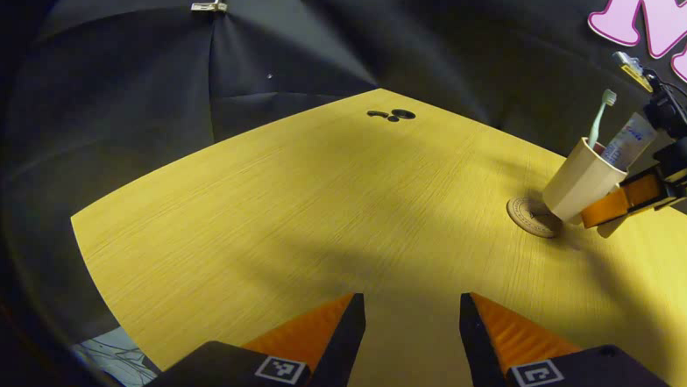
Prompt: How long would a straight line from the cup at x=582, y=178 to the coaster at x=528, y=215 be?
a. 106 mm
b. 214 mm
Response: a

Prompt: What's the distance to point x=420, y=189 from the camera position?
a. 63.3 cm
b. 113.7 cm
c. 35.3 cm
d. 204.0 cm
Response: c

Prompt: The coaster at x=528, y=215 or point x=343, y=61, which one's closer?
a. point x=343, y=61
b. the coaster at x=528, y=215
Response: b

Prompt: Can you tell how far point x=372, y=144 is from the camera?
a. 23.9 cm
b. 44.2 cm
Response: b

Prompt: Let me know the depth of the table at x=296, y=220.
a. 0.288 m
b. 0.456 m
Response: a

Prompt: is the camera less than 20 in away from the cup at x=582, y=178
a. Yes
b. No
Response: a

